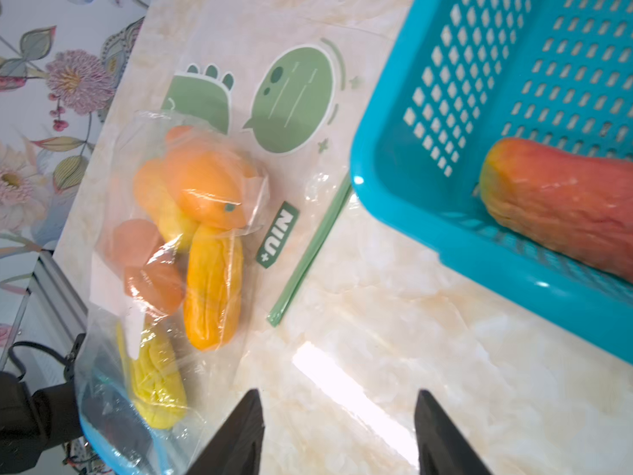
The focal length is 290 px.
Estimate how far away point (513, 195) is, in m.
0.168
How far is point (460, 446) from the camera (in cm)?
6.8
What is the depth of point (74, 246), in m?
0.466
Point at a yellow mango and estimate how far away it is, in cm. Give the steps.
Pixel: (216, 252)
Opposite edges: (209, 348), (217, 229)
Apparent span = √((217 - 209)² + (348 - 229)²) = 119 px
True span ≈ 10.3 cm
Depth = focal length · true span / apparent span = 290 · 10.3 / 119 = 25.1 cm
